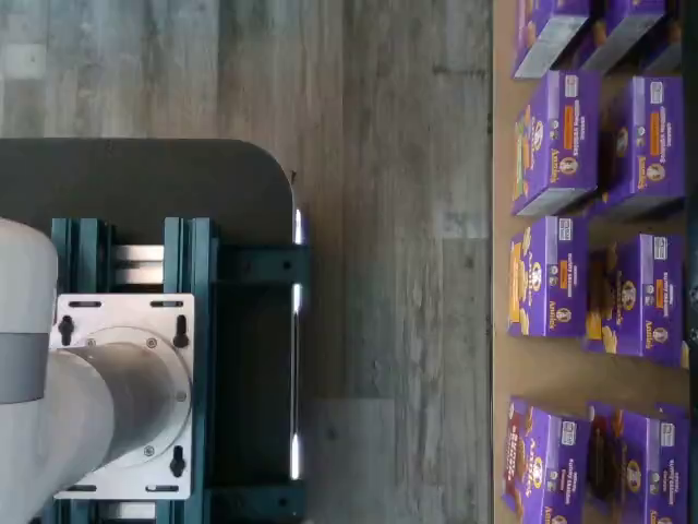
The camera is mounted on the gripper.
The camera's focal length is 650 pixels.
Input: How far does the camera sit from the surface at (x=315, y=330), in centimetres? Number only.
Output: 100.5
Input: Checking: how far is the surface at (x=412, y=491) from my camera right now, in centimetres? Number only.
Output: 98.3
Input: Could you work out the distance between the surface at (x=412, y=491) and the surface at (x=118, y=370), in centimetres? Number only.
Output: 60.4
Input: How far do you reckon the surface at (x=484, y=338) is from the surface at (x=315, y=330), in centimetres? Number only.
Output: 25.8
